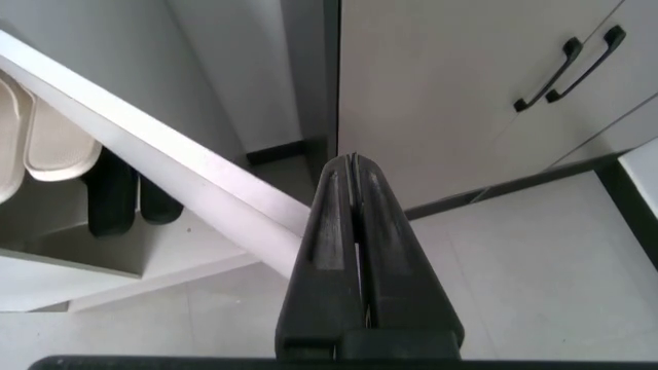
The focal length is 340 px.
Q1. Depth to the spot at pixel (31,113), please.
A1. ~36.4 centimetres

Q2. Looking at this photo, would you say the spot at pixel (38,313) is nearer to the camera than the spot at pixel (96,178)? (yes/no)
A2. No

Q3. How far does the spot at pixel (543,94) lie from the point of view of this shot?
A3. ~42.3 centimetres

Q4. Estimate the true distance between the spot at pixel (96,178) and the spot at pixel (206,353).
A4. ~48.9 centimetres

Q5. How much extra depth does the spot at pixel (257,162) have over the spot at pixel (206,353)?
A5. ~23.6 centimetres

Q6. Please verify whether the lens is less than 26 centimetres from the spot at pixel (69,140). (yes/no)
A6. No

